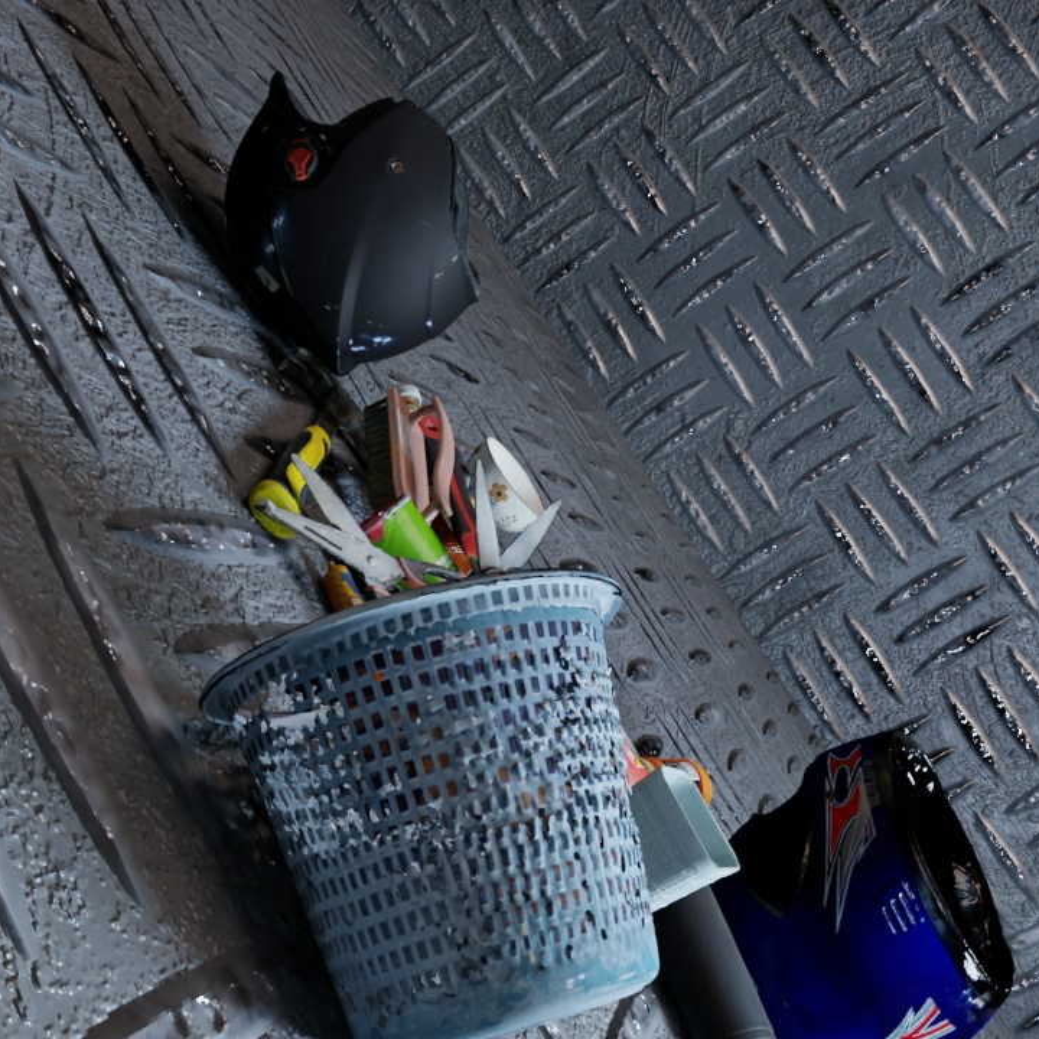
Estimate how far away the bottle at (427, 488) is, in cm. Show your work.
Edge pixels: (431, 397), (469, 571)
Real size ~ 16.3 cm
Size in the image = sqrt((469 - 431)**2 + (571 - 397)**2) = 178 px
Focal length ~ 1320 px
Depth = focal length * real size / size in the image = 1320 * 16.3 / 178 = 120.9 cm
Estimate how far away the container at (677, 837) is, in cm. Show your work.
Edge pixels: (641, 779), (697, 891)
Real size ~ 9.9 cm
Size in the image = sqrt((697 - 641)**2 + (891 - 779)**2) = 125 px
Depth = focal length * real size / size in the image = 1320 * 9.9 / 125 = 104.5 cm
